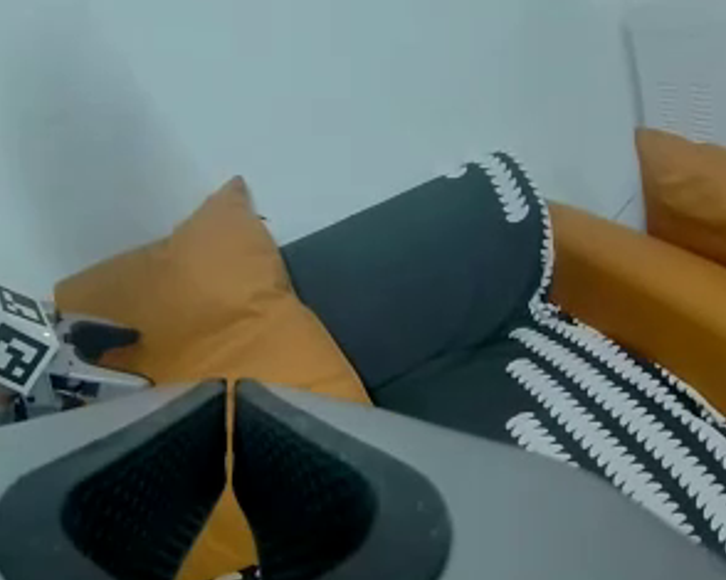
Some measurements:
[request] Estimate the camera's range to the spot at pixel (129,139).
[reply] 19.6 in.
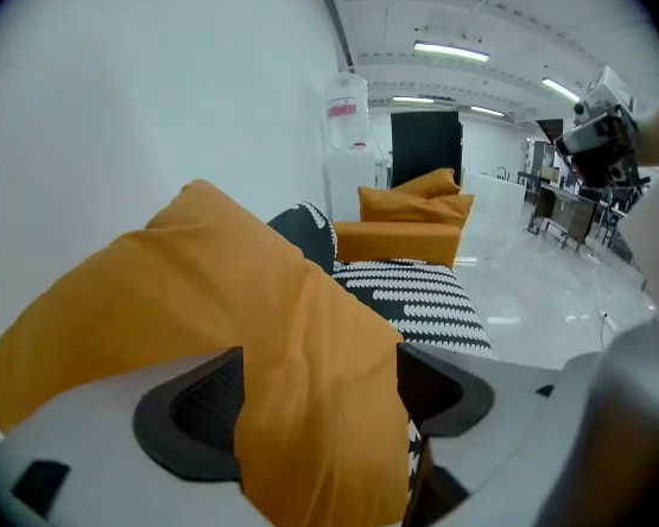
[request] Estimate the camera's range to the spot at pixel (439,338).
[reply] 16.6 in.
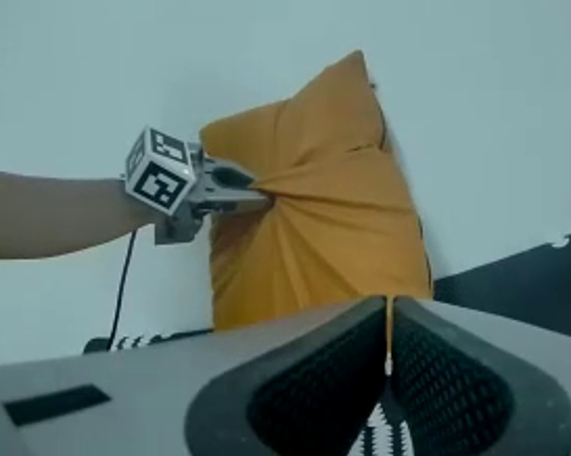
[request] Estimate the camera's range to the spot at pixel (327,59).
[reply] 23.2 in.
